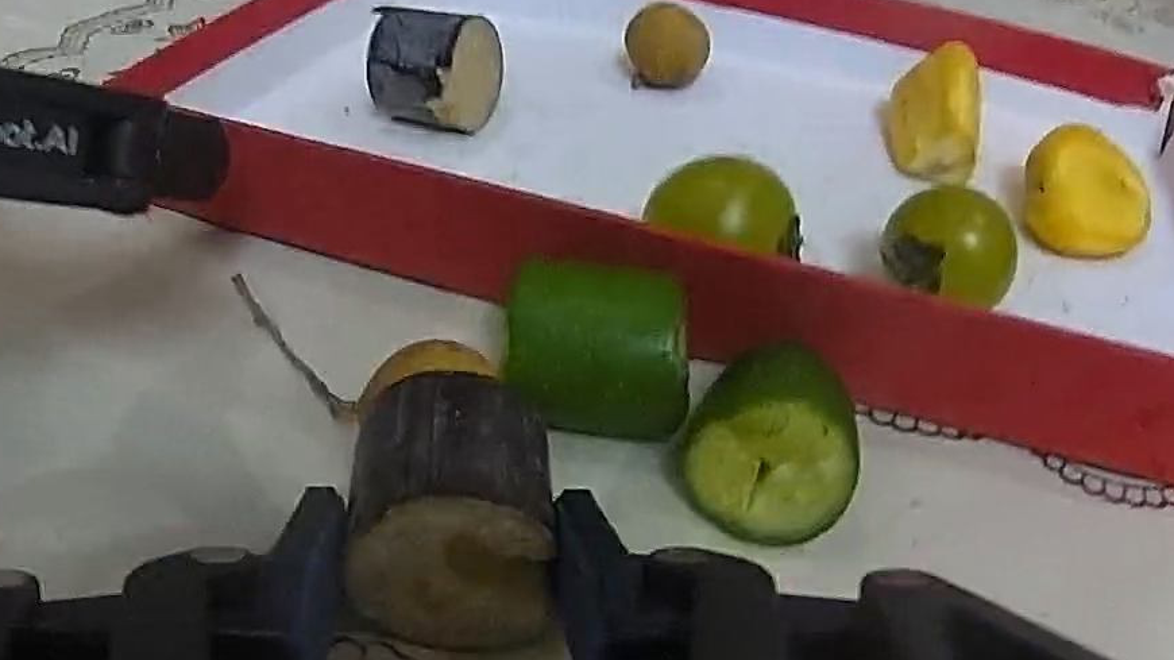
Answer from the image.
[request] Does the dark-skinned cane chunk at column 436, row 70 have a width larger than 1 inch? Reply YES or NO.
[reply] YES.
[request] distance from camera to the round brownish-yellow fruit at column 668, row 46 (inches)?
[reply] 12.5 inches.
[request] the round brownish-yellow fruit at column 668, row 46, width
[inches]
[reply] 1.1 inches.
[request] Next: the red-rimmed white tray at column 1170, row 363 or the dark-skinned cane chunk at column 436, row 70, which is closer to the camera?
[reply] The red-rimmed white tray.
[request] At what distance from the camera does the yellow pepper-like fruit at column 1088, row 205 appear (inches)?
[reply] 9.5 inches.
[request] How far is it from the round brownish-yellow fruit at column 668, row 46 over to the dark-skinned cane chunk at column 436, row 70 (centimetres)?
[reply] 8.5 centimetres.
